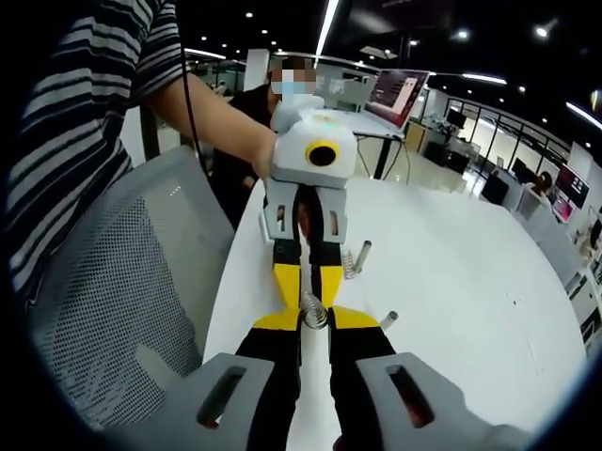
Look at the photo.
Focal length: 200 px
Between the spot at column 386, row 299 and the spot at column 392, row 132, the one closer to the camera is the spot at column 386, row 299.
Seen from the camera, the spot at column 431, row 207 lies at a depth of 51.3 cm.
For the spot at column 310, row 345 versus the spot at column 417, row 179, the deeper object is the spot at column 417, row 179.
